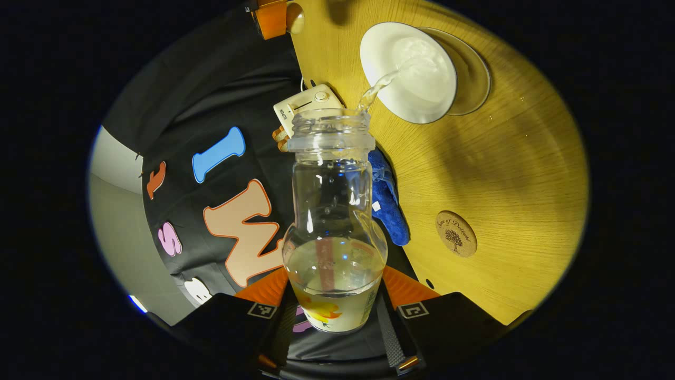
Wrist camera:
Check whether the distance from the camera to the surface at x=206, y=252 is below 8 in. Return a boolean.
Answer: false
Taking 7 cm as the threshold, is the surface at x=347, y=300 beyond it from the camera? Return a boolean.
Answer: true
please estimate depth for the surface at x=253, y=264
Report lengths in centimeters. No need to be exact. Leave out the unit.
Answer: 50
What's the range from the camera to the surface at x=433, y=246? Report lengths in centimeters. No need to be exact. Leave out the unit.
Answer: 33
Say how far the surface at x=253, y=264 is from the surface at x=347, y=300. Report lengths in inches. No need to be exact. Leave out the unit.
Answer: 22
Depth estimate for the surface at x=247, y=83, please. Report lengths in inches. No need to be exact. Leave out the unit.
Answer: 21
